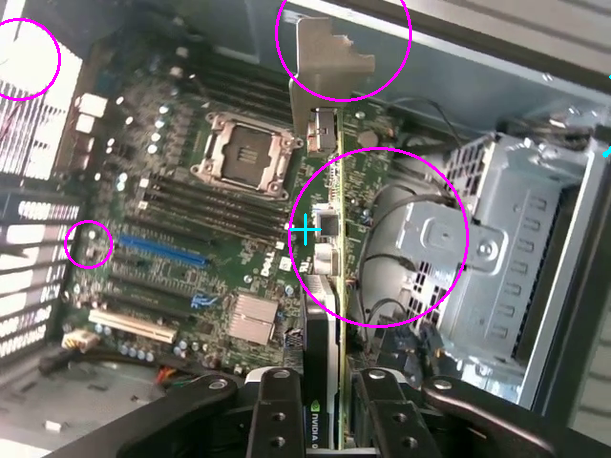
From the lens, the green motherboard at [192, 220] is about 379 mm away.
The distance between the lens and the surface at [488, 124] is 358 mm.
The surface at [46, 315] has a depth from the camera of 364 mm.
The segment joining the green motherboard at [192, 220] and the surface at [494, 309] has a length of 291 mm.
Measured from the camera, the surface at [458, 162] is 380 mm away.
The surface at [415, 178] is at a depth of 406 mm.
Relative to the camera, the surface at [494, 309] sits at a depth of 315 mm.
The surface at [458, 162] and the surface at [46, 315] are 437 mm apart.
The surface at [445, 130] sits 403 mm from the camera.
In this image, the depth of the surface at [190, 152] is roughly 382 mm.
